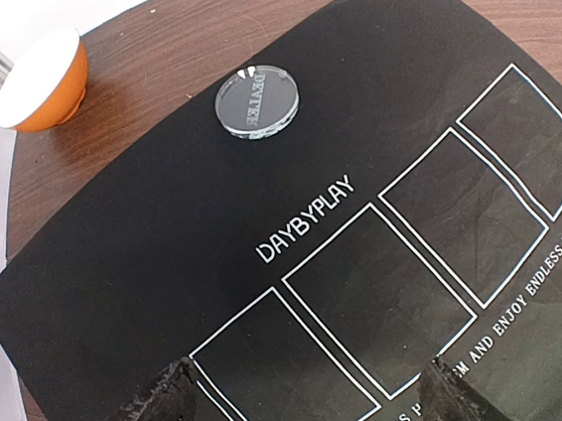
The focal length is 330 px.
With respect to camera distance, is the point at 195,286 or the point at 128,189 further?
the point at 128,189

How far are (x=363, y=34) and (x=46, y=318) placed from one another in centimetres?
33.9

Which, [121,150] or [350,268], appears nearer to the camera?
[350,268]

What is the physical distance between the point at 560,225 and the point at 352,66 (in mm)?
185

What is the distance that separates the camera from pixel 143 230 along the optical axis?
220mm

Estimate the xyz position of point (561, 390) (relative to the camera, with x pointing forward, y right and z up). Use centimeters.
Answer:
(13.4, 17.1, -11.3)

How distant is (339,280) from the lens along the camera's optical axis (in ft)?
0.610

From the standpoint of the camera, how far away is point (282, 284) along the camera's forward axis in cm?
19.2

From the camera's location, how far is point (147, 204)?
0.225 m

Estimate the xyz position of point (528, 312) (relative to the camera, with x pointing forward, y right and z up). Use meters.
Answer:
(0.156, 0.148, -0.062)

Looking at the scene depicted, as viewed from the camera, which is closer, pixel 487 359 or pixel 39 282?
pixel 487 359

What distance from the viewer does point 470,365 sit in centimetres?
15.5

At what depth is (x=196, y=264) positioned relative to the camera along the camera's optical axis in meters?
0.206

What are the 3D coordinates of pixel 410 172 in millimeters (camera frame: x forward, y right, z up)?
(196, 80, 24)

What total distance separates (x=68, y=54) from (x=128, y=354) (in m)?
0.256

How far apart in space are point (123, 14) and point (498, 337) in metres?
0.476

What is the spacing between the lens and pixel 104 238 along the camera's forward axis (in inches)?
8.83

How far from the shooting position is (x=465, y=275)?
0.563ft

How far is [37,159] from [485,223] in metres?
0.395

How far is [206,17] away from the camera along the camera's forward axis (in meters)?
0.288

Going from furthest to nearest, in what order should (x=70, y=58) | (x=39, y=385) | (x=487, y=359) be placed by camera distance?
(x=70, y=58) → (x=39, y=385) → (x=487, y=359)

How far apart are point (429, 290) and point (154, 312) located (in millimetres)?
171

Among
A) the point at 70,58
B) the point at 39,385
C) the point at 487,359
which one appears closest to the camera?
the point at 487,359
